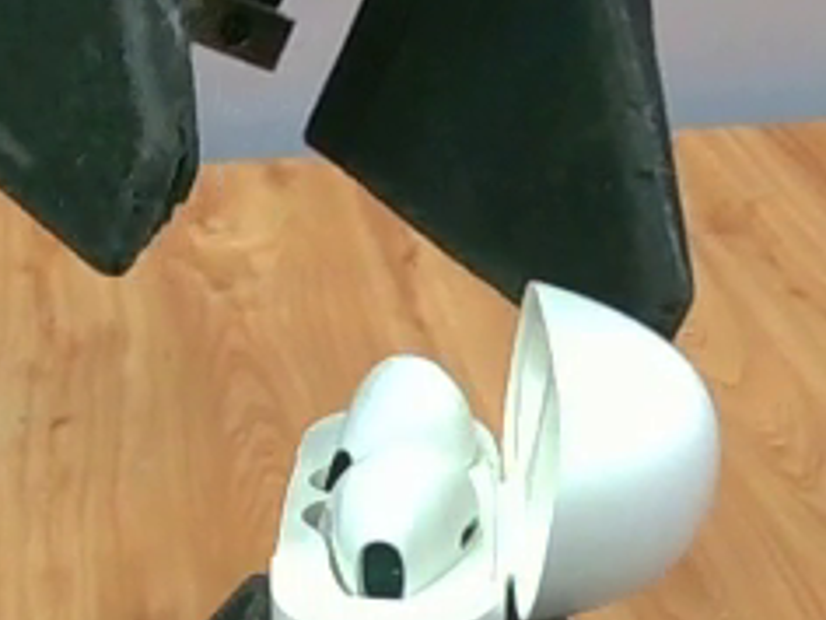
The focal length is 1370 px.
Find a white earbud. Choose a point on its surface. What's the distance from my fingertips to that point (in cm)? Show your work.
Where the fingertips would meet: at (399, 615), depth: about 14.9 cm
White earbud: at (404, 506), depth: about 11.6 cm
Ahead = object depth - fingertip depth = 11.6 - 14.9 = -3.3 cm
Right of the fingertips: about 0.2 cm
Down from the fingertips: about -1.4 cm
Total distance = sqrt(ahead^2 + right^2 + down^2) = sqrt((-3.3)^2 + 0.2^2 + (-1.4)^2) = 3.6 cm
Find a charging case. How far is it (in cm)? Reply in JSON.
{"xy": [596, 481], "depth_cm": 11.0}
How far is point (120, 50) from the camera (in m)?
0.109
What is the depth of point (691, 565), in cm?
51.3
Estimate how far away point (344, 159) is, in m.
0.200
